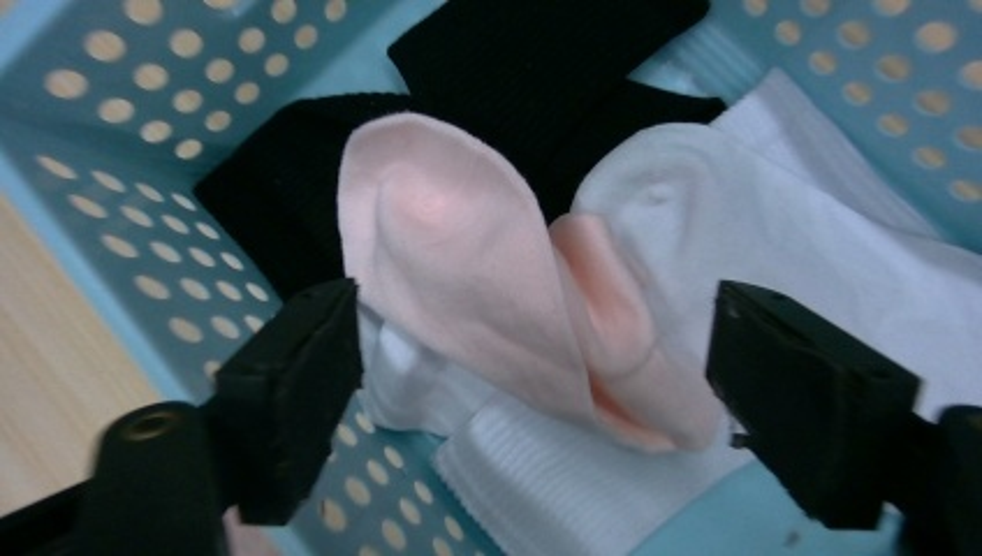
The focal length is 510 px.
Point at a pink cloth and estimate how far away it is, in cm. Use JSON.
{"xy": [513, 293], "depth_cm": 13.5}
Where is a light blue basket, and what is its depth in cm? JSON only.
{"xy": [144, 82], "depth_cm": 15.4}
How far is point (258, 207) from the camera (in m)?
0.193
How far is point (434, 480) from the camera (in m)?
0.175
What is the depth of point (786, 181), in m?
0.167
